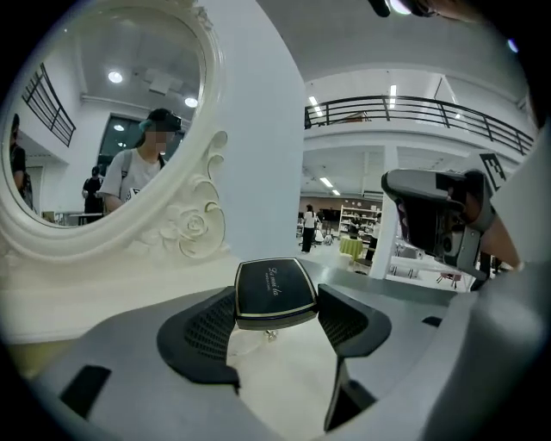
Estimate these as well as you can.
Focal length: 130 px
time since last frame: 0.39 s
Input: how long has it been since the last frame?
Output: it's been 0.39 s since the last frame.
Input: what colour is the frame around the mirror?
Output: the mirror frame is white.
Input: Give me the range from the camera to the compact @ column 274, row 291.
Output: 10.1 cm or so.
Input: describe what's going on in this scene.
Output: a gripper is holding a small dark case with gold trim in front of an ornate oval mirror. a person in a cap shows up in the reflection, and behind it all is a bright, open indoor space with an upper level and a few people around.
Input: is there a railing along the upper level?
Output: yes, there is.
